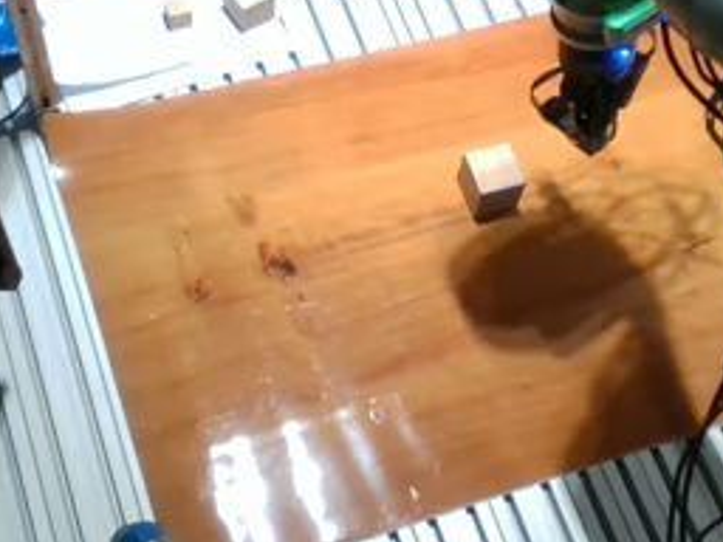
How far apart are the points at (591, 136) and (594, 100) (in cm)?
6.6
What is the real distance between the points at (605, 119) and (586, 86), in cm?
8.0
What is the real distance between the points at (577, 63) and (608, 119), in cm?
12.0
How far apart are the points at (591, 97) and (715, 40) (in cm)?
36.0
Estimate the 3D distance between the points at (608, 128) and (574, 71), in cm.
11.3
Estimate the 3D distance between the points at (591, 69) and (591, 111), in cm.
7.3
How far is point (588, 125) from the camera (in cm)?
129.8
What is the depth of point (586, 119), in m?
1.30
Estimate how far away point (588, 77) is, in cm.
122.3
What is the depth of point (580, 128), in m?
1.28
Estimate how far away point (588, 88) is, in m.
1.25
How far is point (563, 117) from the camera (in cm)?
125.3
